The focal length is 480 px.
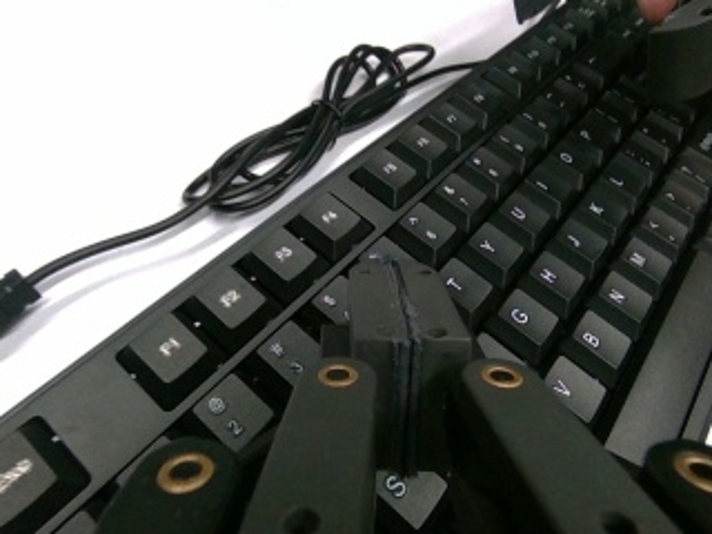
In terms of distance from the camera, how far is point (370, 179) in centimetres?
15.4

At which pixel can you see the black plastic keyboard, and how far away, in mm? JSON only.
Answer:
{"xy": [544, 256], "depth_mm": 147}

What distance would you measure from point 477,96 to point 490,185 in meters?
0.046

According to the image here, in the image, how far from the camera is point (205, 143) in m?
0.182

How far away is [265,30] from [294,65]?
31 mm

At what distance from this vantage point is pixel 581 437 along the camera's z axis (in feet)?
0.188

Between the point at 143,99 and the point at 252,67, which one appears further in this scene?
the point at 252,67

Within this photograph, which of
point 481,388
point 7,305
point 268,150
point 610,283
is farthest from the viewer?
point 268,150

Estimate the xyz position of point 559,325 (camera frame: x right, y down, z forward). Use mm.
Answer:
(57, 17, 137)

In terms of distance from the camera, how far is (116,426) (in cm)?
10.3

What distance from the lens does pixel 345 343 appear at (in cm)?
9.0

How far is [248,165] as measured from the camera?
175mm

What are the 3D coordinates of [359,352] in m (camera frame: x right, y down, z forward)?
(0.001, 0.014, 0.079)

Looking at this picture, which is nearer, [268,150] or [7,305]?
[7,305]

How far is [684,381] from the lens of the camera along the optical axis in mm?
132

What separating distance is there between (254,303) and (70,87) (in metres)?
0.137

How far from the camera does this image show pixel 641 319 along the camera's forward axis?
0.141 meters

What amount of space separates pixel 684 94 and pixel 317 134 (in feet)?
0.374
